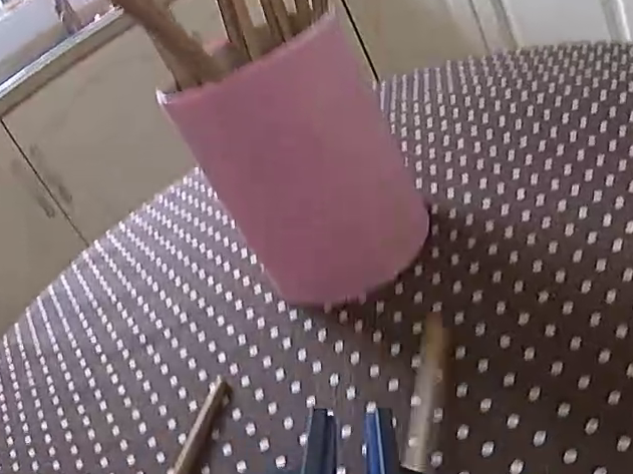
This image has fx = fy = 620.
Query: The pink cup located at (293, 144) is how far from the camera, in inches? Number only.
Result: 8.9
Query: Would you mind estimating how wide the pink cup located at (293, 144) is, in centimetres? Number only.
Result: 7.4
